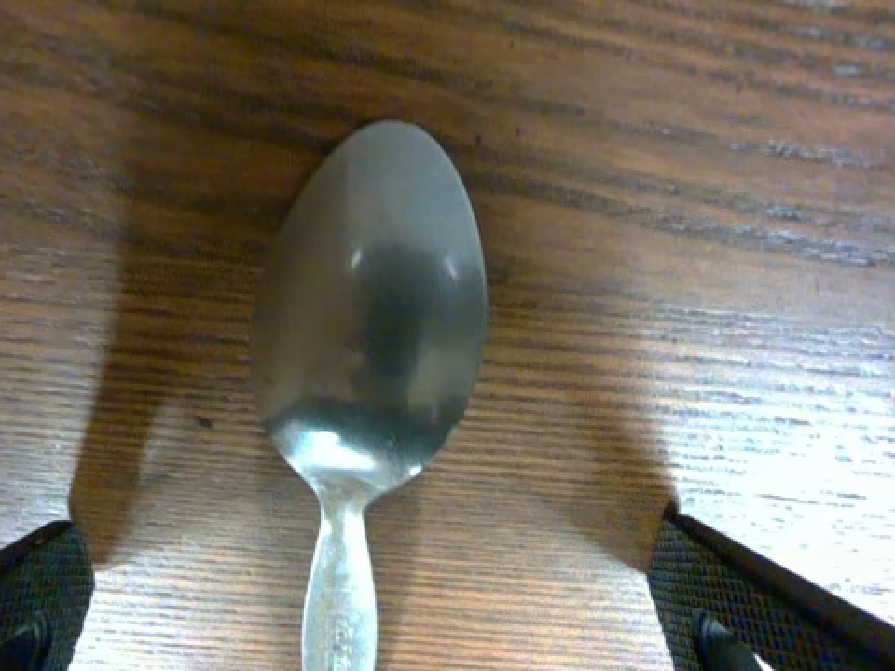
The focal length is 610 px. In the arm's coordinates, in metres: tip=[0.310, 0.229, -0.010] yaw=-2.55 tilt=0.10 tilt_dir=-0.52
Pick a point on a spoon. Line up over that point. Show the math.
Spoon: at (370, 327)
Going straight down, the gripper lands at: (369, 550)
Gap right in the image ≈ 0.000 m
Gap up in the image ≈ 0.041 m
Image right, in the arm's axes = (cos(yaw), sin(yaw)) = (cos(-2.55), sin(-2.55)) = (-0.830, -0.558)
Image up, in the arm's axes = (-sin(yaw), cos(yaw)) = (0.558, -0.830)
Move = gap right × image right + gap up × image up = 0.000 × (-0.830, -0.558) + 0.041 × (0.558, -0.830) = (0.023, -0.034) m
Goal = tip + move = (0.310, 0.229) + (0.023, -0.034) = (0.333, 0.195) m
Distance to move = √(0.023² + (-0.034)²) = 0.041 m
Lined up before the move (within 0.02 m)? 0.041 ≥ 0.02, so no
